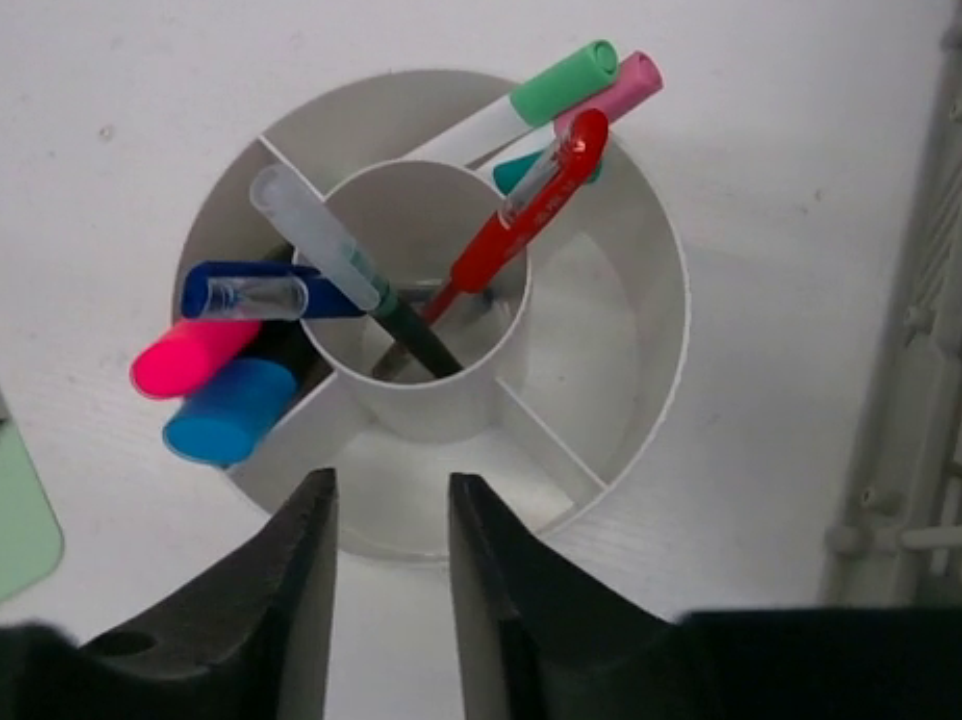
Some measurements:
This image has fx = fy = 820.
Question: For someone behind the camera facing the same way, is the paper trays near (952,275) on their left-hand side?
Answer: No

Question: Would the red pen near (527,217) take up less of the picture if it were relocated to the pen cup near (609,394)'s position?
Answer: Yes

